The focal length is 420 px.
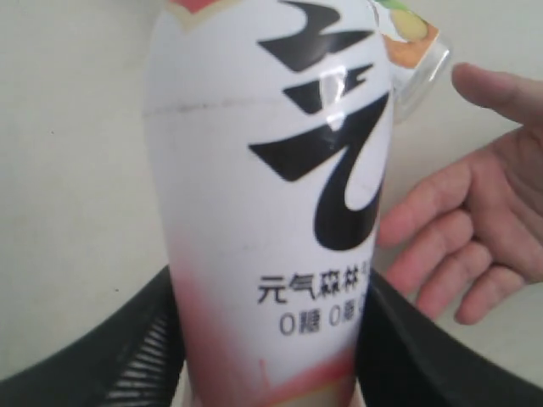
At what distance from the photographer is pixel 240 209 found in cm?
8.5

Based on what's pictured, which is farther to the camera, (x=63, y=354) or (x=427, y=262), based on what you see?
(x=427, y=262)

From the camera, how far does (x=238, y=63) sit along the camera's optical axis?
3.29 inches

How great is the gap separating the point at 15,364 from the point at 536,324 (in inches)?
13.93

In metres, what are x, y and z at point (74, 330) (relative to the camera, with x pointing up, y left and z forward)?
(-0.095, 0.128, 0.275)

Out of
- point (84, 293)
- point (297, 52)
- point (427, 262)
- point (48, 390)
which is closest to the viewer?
point (48, 390)

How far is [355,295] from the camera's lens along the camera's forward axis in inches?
3.76

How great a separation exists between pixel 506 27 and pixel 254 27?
29.7cm

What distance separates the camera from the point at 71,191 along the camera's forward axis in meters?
0.28

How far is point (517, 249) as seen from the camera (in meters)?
0.22

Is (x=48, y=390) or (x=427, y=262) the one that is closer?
(x=48, y=390)

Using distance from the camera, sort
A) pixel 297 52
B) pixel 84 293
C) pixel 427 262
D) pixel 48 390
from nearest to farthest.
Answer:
1. pixel 48 390
2. pixel 297 52
3. pixel 427 262
4. pixel 84 293

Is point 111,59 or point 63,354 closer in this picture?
point 63,354

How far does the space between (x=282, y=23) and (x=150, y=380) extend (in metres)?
0.08

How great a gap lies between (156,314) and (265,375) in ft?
0.09

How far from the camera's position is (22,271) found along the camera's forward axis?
0.28m

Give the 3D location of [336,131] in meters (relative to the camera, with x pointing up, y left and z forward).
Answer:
(0.011, -0.014, 0.087)

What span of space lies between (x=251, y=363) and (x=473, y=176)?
7.05 inches

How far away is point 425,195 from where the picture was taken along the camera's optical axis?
0.21 metres

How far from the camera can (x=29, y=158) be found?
0.28 meters

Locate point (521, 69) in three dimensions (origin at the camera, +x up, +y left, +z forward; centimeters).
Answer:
(8.4, -18.3, 30.7)

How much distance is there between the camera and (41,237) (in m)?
0.28
